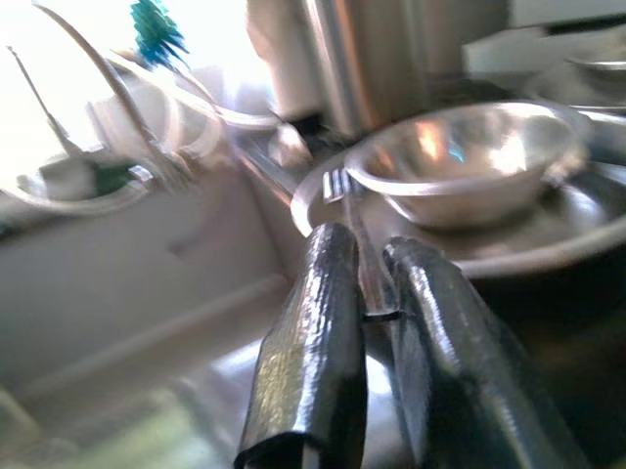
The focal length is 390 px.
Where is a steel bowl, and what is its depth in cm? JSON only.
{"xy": [469, 161], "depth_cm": 24.4}
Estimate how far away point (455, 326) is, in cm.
6.2
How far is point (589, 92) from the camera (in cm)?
27.1
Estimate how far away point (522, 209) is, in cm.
20.6
